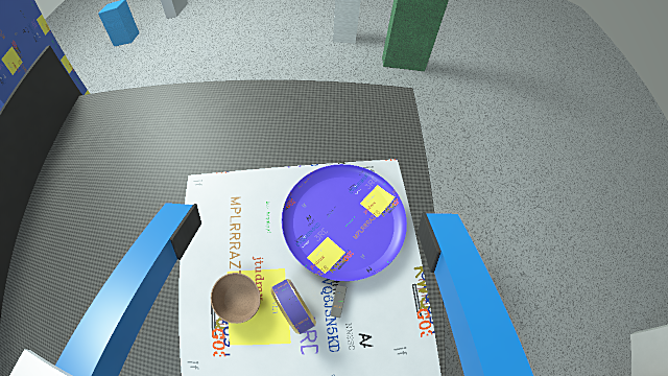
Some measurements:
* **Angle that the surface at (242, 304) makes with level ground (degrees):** 0
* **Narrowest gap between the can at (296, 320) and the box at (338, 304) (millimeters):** 27
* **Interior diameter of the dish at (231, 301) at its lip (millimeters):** 80
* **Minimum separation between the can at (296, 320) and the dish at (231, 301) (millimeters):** 21
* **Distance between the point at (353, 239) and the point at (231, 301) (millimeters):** 239
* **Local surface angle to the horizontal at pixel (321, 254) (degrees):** 0
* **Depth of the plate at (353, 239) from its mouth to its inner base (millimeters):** 16
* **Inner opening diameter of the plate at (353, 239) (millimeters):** 222
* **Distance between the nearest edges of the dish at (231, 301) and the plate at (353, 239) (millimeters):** 79
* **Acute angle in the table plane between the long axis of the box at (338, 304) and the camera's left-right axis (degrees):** 78
